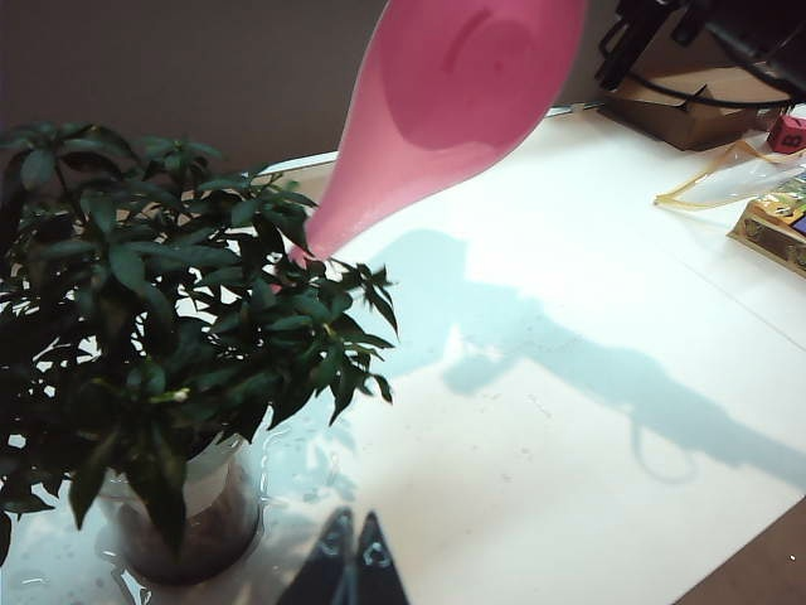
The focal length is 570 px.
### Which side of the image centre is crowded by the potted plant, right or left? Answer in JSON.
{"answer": "left"}

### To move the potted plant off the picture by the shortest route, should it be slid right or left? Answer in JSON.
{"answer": "left"}

